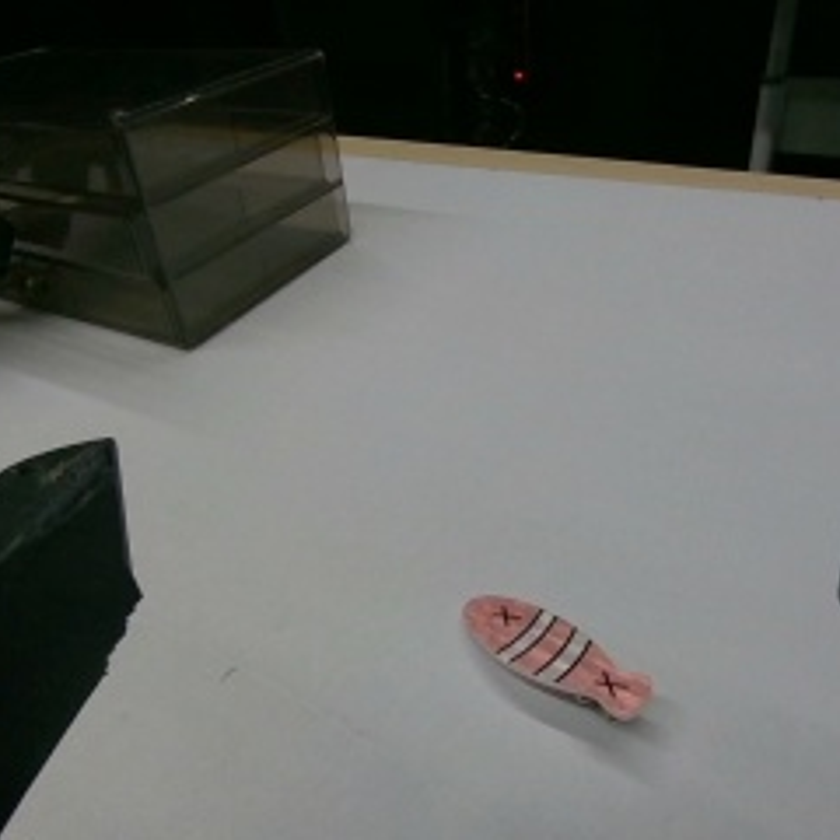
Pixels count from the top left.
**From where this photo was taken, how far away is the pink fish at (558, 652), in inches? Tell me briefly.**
Looking through the camera, the pink fish at (558, 652) is about 7.5 inches away.

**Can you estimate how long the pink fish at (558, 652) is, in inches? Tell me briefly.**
The true length of the pink fish at (558, 652), not its pixel size, is 2.1 inches.

